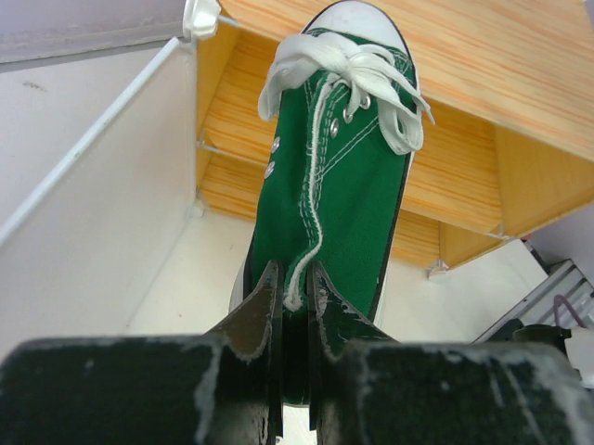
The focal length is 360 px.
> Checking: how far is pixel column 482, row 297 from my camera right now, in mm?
613 millimetres from the camera.
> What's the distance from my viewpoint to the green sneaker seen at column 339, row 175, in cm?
The camera is 16.9 centimetres from the green sneaker seen at column 339, row 175.
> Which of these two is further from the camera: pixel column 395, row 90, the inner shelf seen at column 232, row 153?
It would be the inner shelf seen at column 232, row 153.
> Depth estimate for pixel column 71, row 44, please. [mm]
That's 579 millimetres.
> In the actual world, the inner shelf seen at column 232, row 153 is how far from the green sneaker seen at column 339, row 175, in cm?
About 26.3 centimetres.
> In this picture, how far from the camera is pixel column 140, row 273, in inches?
Roughly 15.7 inches from the viewpoint.
